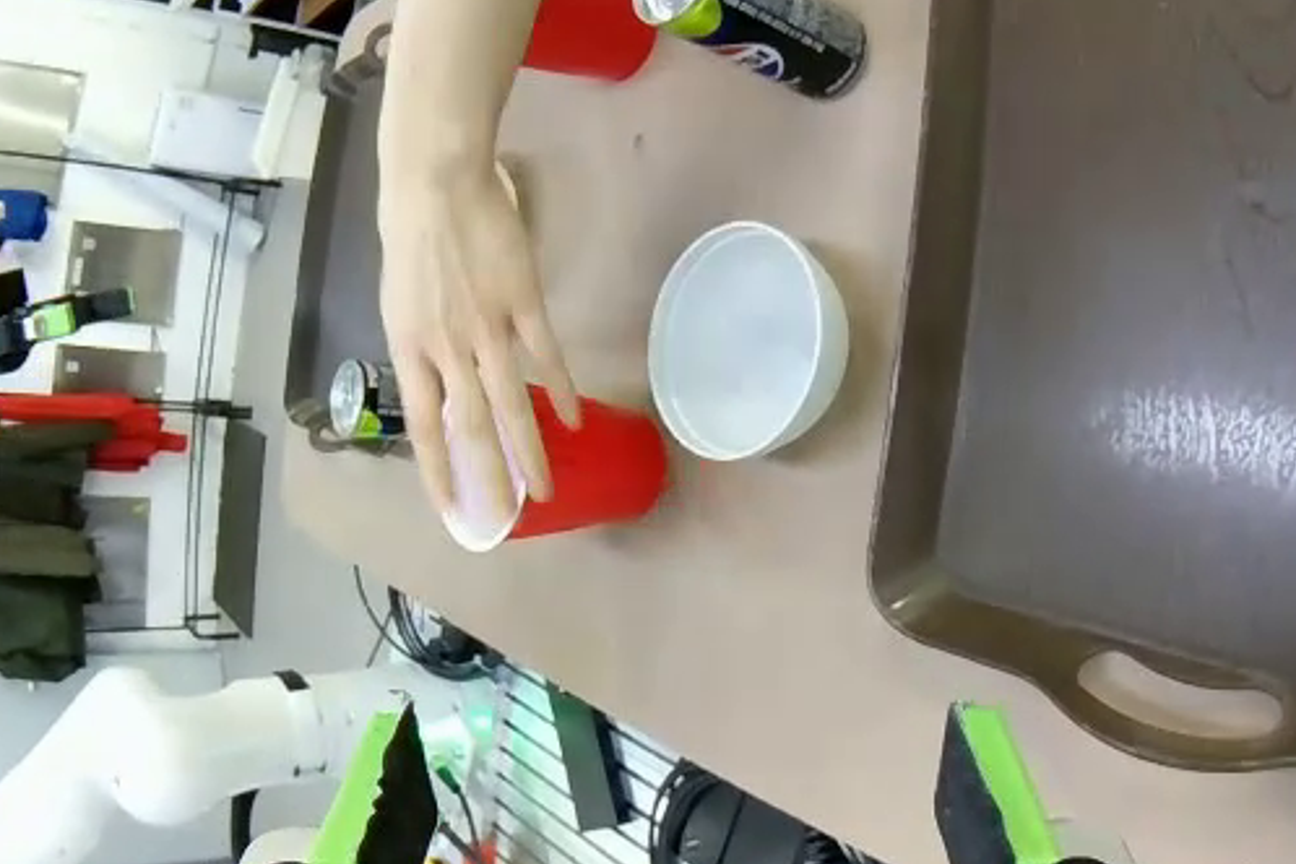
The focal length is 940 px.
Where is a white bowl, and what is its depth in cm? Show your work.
Position in the image: (748, 342)
Endpoints: (748, 222), (748, 456)
Size in the image = 456 - 222 = 234 px
True size ≈ 11.4 cm
Depth = focal length × true size / size in the image = 940 × 11.4 / 234 = 45.8 cm
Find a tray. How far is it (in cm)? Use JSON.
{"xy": [1188, 446], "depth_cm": 32.0}
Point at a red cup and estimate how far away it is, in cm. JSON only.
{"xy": [586, 35], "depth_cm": 52.6}
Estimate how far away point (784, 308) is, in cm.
47.0
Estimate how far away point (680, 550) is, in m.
0.530
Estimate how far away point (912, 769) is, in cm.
41.1
